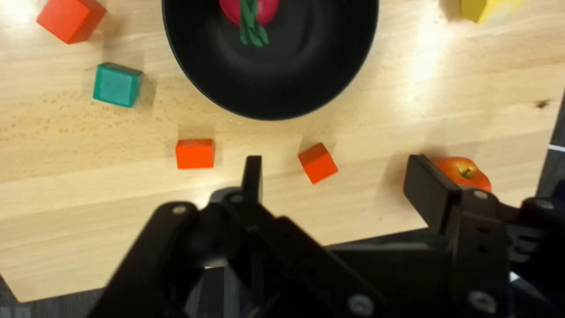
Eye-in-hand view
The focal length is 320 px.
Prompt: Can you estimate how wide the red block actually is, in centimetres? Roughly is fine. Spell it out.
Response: Three centimetres

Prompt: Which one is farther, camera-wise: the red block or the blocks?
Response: The red block

